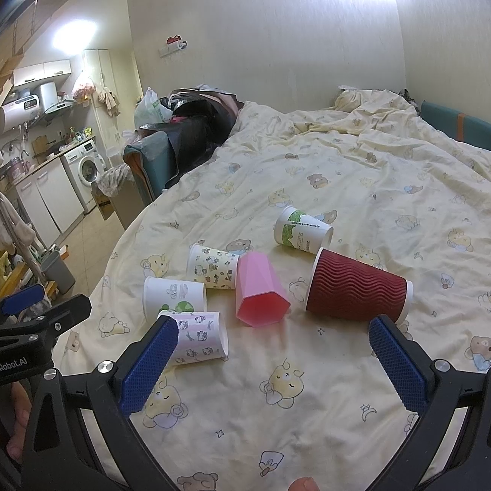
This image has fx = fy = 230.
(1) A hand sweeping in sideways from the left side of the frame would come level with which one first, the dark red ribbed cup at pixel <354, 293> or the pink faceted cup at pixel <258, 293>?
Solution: The pink faceted cup.
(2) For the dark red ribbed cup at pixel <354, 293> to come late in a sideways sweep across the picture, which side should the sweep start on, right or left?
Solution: Left.
